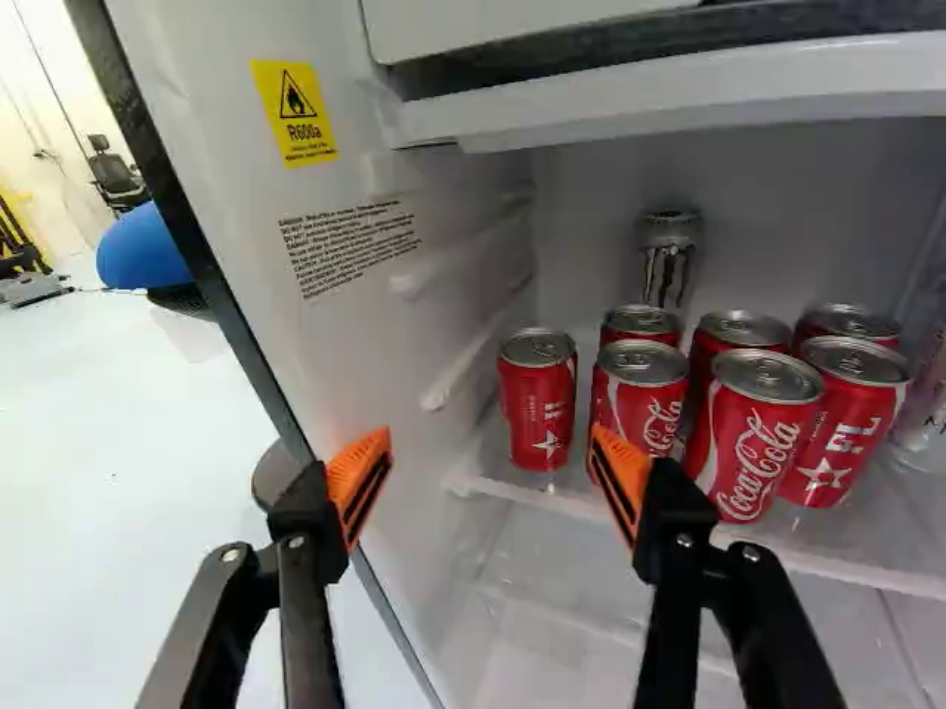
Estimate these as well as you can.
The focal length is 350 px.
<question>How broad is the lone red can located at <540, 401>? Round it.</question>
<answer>5 cm</answer>
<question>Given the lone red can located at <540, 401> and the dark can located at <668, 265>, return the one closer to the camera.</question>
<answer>the lone red can</answer>
